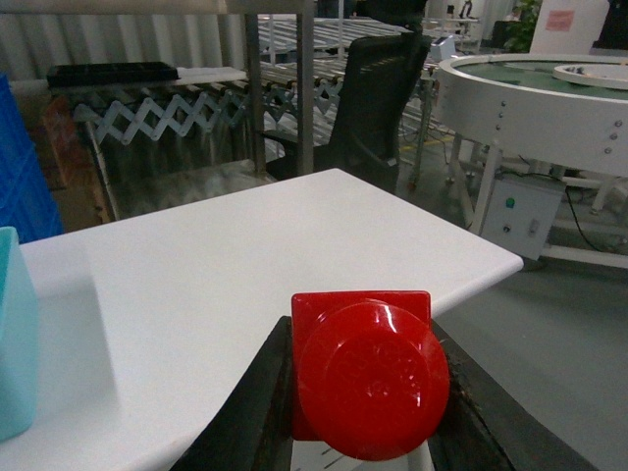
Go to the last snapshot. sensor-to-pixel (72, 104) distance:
1.443 m.
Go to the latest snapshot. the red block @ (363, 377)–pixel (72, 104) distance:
1.733 m.
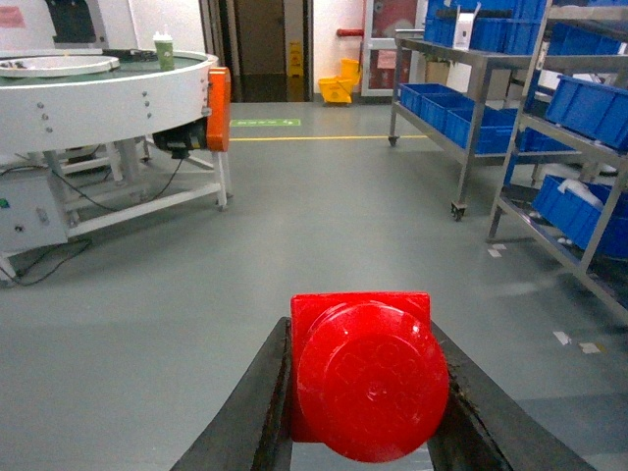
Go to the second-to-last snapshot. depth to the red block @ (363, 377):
0.069 m.
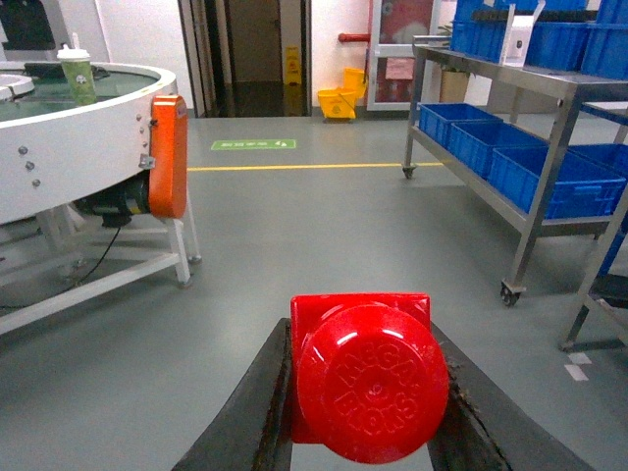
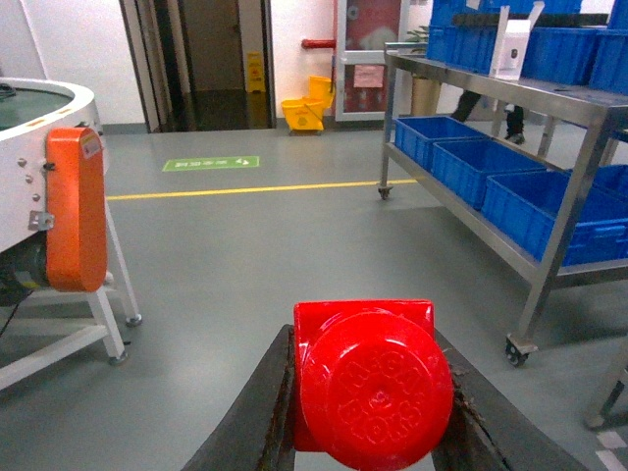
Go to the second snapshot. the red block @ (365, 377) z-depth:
0.068 m.
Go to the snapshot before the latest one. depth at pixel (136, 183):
1.395 m.
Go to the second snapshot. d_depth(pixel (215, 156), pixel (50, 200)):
0.584 m.
